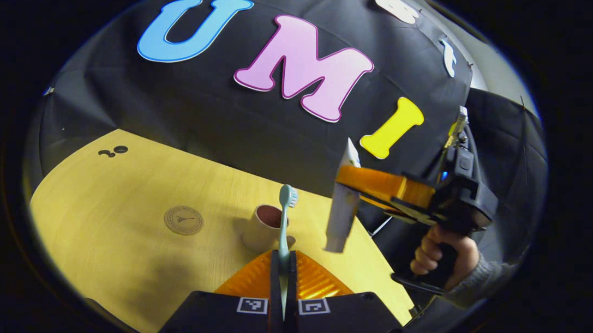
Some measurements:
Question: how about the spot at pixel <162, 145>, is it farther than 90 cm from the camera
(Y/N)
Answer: N

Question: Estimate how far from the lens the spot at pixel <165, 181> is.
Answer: 39.0 cm

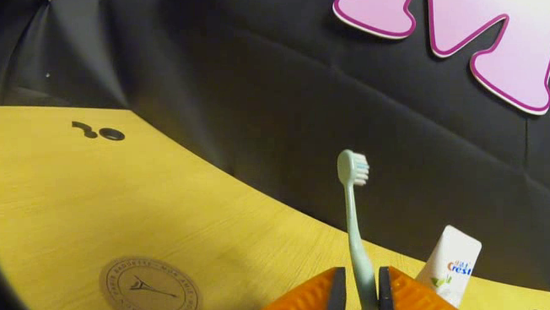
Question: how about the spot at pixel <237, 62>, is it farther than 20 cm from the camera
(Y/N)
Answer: Y

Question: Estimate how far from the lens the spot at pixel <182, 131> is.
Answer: 56.9 cm

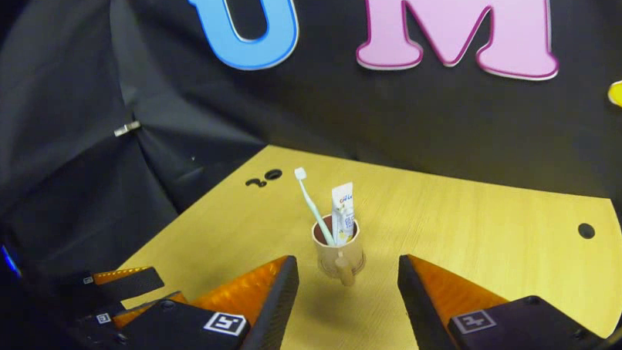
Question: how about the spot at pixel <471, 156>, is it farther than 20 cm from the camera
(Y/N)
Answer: Y

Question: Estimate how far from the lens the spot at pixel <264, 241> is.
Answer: 53.7 cm

